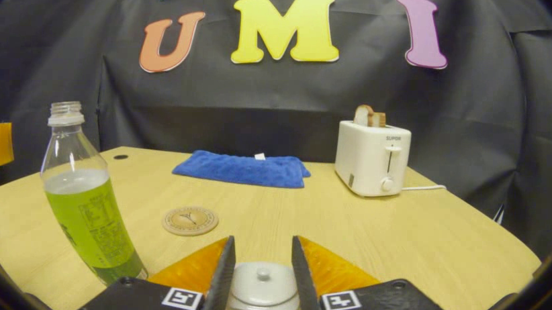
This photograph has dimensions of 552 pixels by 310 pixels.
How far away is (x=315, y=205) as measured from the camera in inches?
16.19

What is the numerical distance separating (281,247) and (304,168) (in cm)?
37.9

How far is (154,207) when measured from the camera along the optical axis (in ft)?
1.15

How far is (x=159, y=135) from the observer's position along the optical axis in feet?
2.82

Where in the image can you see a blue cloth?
(240, 168)

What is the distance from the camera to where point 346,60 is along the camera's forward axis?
0.61 m

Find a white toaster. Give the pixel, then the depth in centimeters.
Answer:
(373, 158), 42.7 centimeters

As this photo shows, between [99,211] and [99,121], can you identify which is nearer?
[99,211]

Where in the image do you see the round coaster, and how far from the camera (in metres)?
[191,221], 0.314 metres

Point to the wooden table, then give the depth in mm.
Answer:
(428,239), 261 mm

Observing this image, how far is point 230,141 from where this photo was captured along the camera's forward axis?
78.1 centimetres

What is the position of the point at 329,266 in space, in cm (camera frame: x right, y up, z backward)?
(2.9, -6.6, -10.1)

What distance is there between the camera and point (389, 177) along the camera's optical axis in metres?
0.43

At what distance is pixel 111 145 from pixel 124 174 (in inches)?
26.43

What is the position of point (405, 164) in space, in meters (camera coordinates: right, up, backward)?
(0.289, -0.022, -0.430)

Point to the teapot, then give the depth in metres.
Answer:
(263, 300), 0.107 metres

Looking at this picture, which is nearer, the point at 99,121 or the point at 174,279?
the point at 174,279

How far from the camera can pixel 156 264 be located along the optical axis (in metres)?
0.20

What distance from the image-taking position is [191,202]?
389 mm

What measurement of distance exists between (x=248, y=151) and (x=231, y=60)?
38.7cm

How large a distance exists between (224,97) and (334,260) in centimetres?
74.0

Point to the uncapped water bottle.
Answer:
[88, 200]

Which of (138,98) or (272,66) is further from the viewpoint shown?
(138,98)
